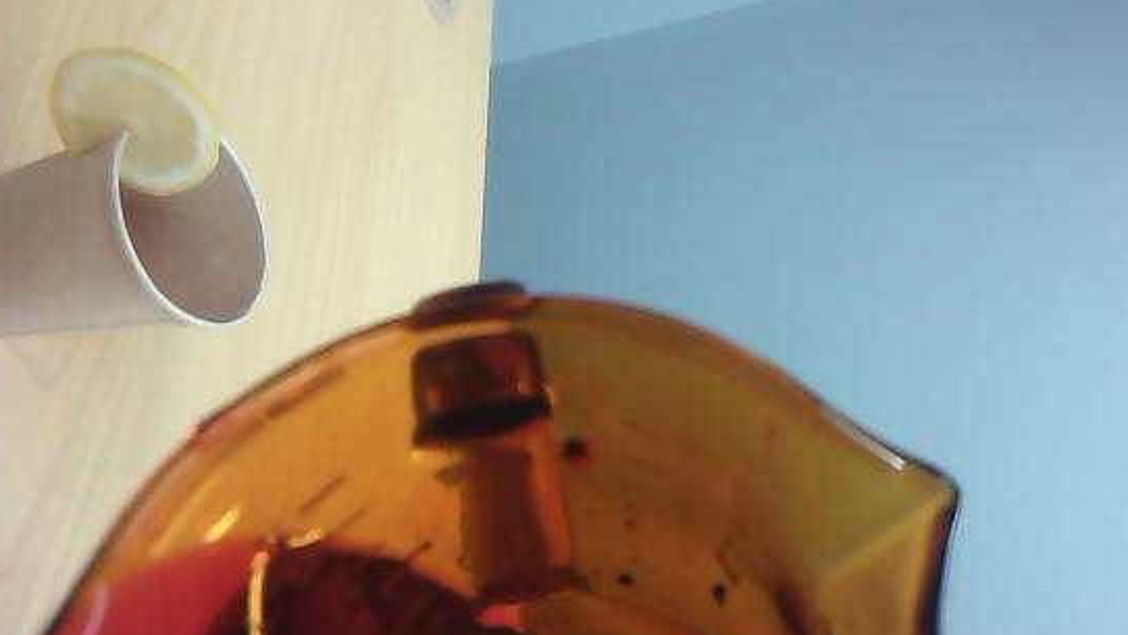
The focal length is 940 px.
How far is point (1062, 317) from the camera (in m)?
1.780
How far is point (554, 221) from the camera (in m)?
2.262
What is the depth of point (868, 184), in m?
2.068
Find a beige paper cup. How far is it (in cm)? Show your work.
Pixel: (80, 250)
Endpoints: (114, 140), (122, 324)
Size in the image = √((122 − 114)² + (324 − 140)²) = 184 px
Real size ≈ 5.8 cm
Distance from the camera = focal length × real size ÷ size in the image = 940 × 5.8 ÷ 184 = 29.6 cm
